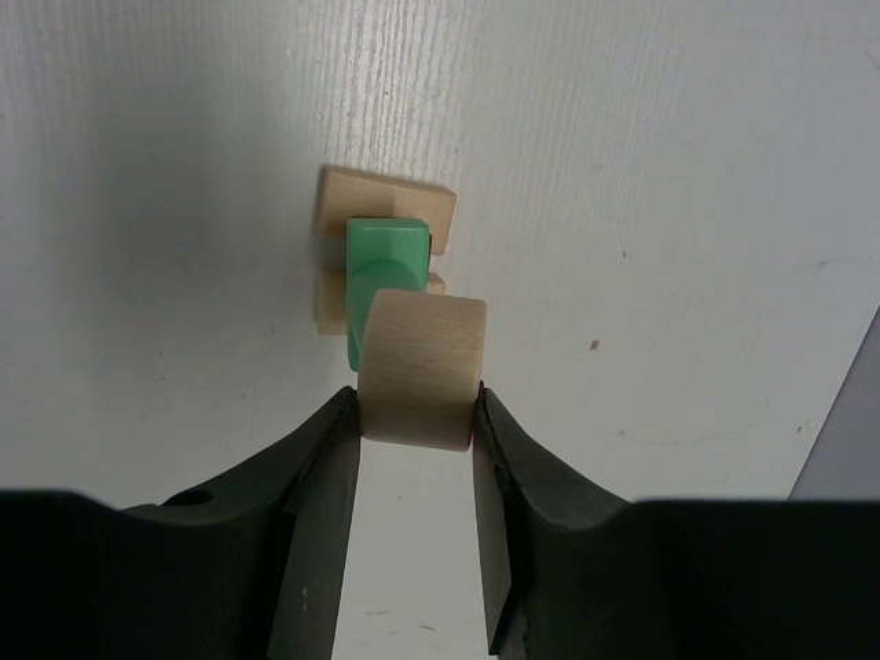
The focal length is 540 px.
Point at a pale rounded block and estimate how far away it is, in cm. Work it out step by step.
Location: (422, 337)
Edge pixels: (410, 445), (429, 294)
Apparent size = √((429 − 410)² + (445 − 294)²) = 152 px
Actual size ≈ 4.1 cm
Depth = focal length × actual size ÷ apparent size = 540 × 4.1 ÷ 152 = 14.6 cm
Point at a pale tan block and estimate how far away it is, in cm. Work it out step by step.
Location: (352, 193)
Edge pixels: (319, 199), (450, 224)
Apparent size = √((450 − 319)² + (224 − 199)²) = 133 px
Actual size ≈ 6.0 cm
Depth = focal length × actual size ÷ apparent size = 540 × 6.0 ÷ 133 = 24.4 cm
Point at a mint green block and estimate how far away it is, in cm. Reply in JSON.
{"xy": [387, 248], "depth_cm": 20.2}
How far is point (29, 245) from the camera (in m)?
0.222
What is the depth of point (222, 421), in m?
0.277
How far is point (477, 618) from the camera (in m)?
0.392
